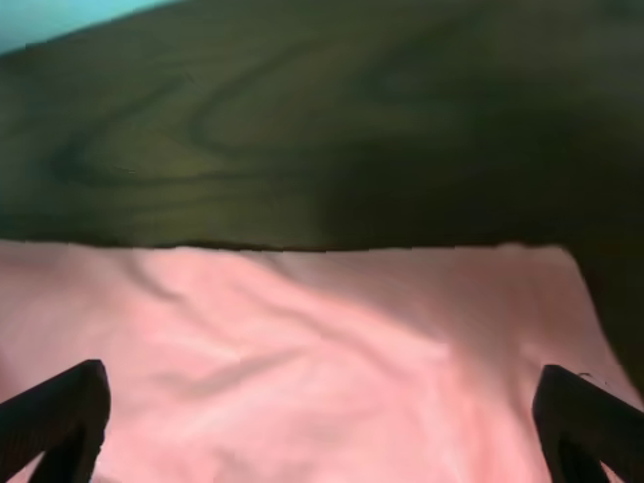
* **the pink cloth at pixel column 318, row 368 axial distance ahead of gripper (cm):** 9.1
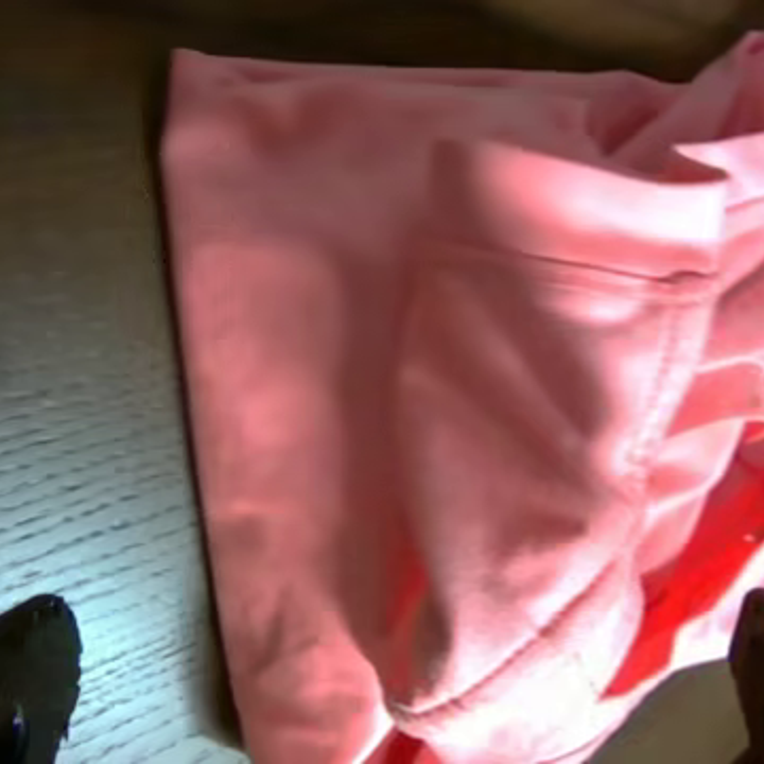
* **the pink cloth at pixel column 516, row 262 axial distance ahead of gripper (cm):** 3.3
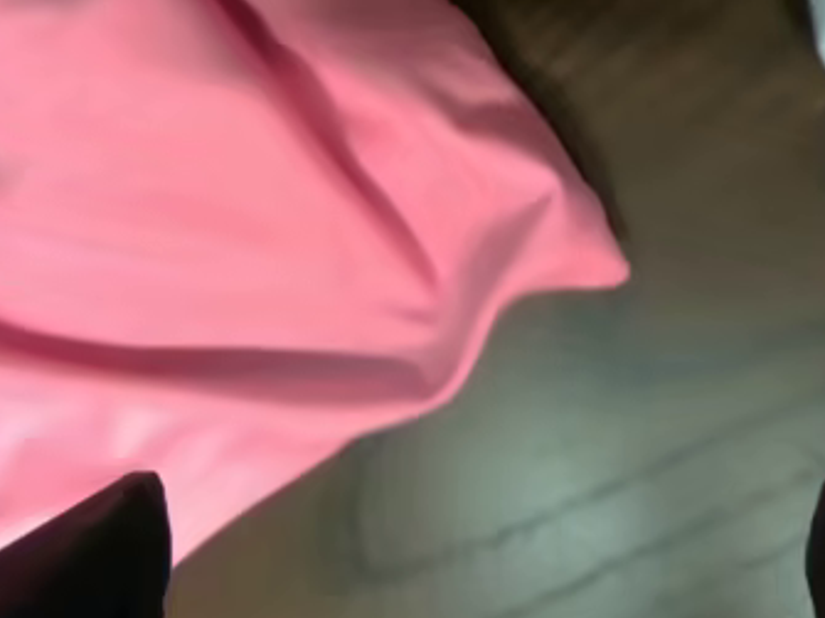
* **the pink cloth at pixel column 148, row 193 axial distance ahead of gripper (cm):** 12.1
